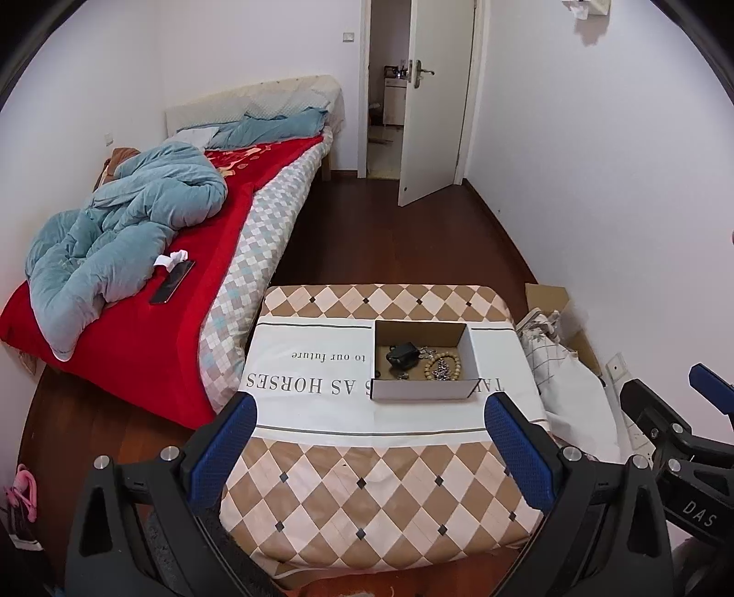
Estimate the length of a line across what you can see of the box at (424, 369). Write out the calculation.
Real size ≈ 14.5 cm
Opposite edges: (424, 400), (426, 321)
Apparent size = √((426 − 424)² + (400 − 321)²) = 79 px
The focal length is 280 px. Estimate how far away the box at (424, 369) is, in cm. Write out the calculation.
Depth = focal length × real size ÷ apparent size = 280 × 14.5 ÷ 79 = 51.4 cm
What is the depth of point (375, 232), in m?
1.687
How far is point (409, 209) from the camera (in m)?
1.925
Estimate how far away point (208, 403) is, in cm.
54.1
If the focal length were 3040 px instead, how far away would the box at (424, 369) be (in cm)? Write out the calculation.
Depth = focal length × real size ÷ apparent size = 3040 × 14.5 ÷ 79 = 558.0 cm
